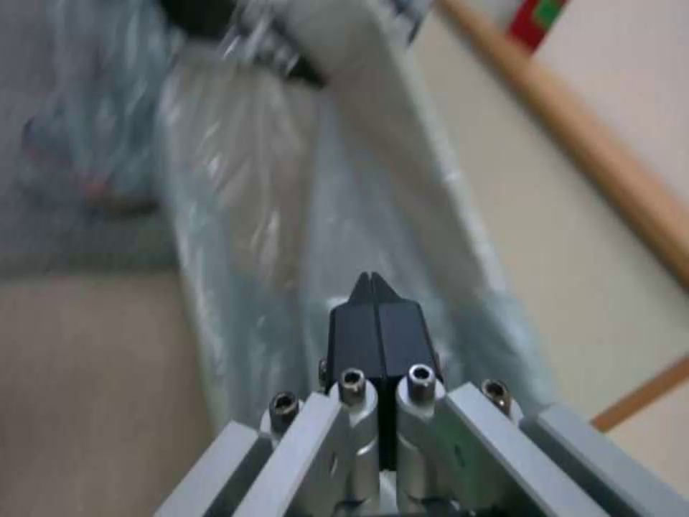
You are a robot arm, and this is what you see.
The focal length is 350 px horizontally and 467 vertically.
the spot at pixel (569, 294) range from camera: 13.8 inches
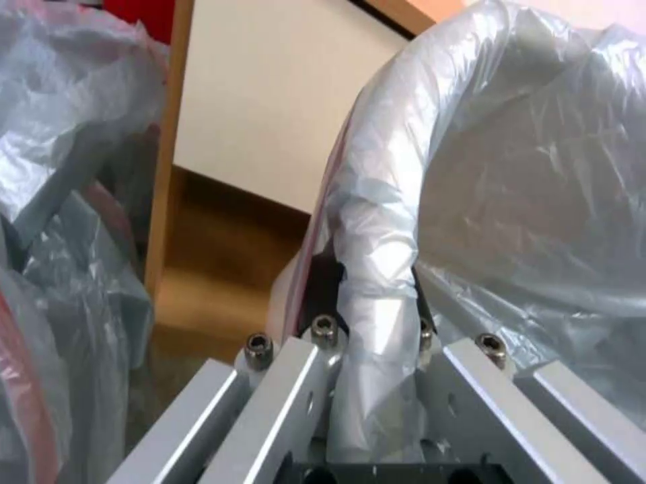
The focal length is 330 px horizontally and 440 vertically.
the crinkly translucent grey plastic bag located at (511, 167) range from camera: 6.4 inches
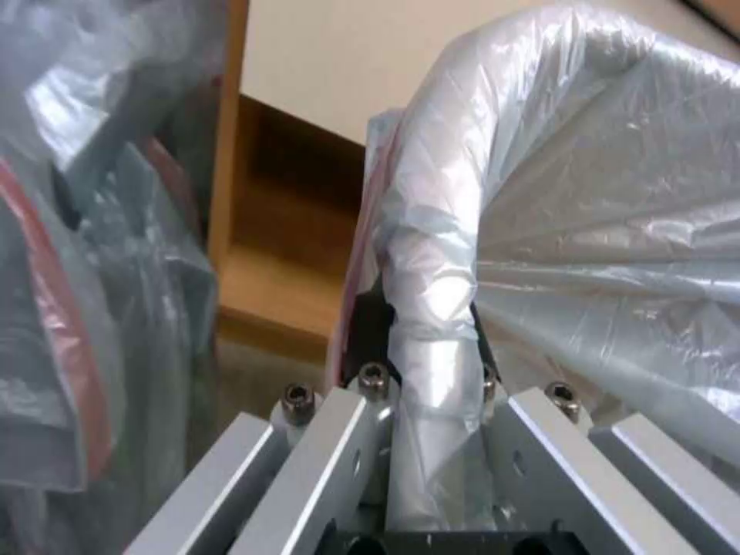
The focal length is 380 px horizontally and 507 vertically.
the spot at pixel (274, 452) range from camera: 3.4 inches
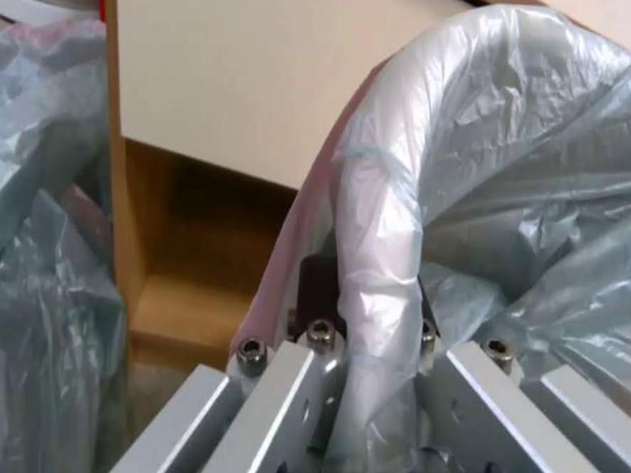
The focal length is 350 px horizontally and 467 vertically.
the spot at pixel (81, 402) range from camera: 12.7 inches
